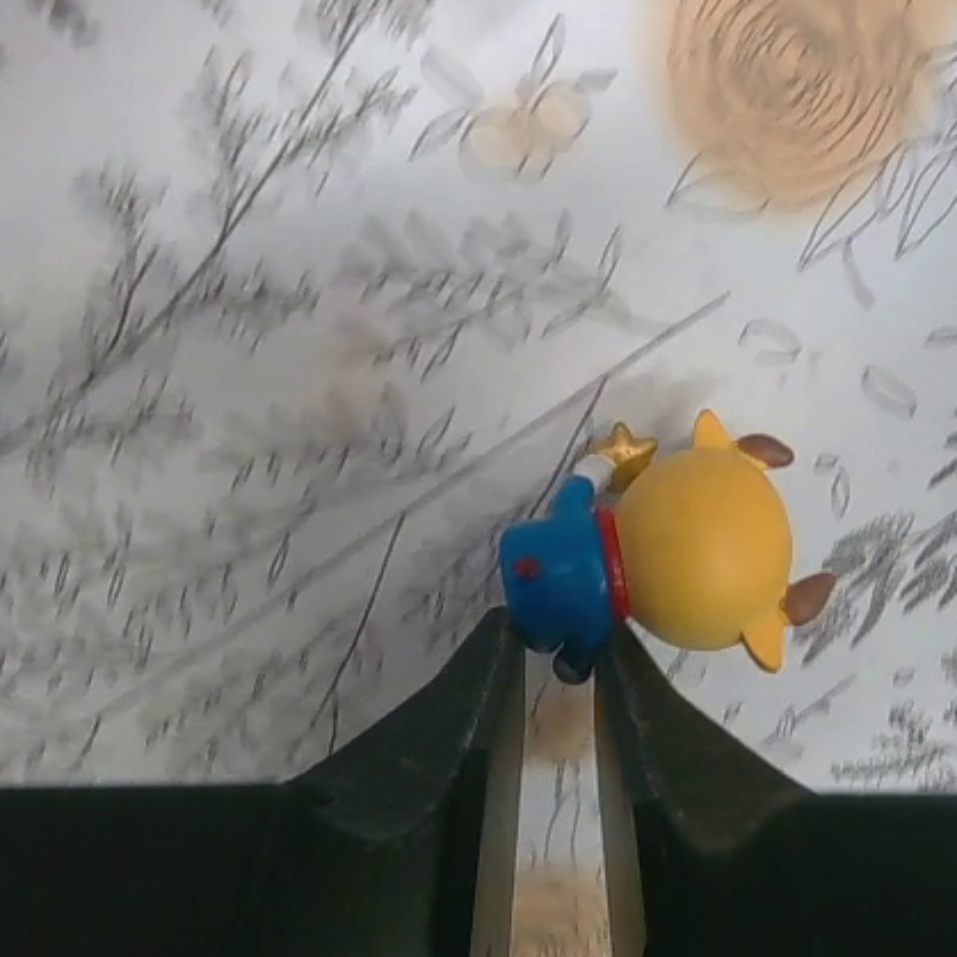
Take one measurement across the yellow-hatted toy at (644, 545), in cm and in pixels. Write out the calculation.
Physical span ≈ 4.1 cm
Edge pixels: (500, 552), (792, 538)
Span in the image = √((792 - 500)² + (552 - 538)²) = 292 px
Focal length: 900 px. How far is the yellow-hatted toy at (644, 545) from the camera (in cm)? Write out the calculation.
Depth = focal length · physical span / span in the image = 900 · 4.1 / 292 = 12.6 cm
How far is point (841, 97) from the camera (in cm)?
13.9
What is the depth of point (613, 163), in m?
0.14
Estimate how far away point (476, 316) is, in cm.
14.0
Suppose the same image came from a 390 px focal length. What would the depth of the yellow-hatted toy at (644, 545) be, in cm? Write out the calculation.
Depth = focal length · physical span / span in the image = 390 · 4.1 / 292 = 5.5 cm
